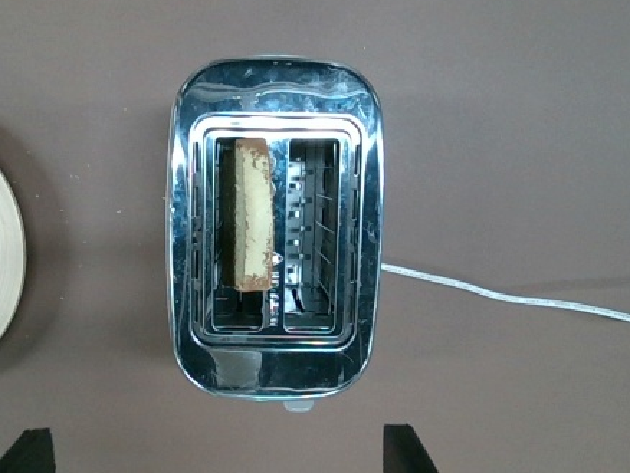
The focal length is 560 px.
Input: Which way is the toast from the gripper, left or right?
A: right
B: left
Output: A: right
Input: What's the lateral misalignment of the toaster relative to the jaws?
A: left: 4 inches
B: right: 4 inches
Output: B: right: 4 inches
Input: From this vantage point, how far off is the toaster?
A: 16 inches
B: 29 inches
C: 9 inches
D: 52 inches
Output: A: 16 inches
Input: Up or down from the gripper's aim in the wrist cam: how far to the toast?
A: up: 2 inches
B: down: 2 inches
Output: A: up: 2 inches
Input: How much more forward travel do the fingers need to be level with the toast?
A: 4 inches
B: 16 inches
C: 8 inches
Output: C: 8 inches
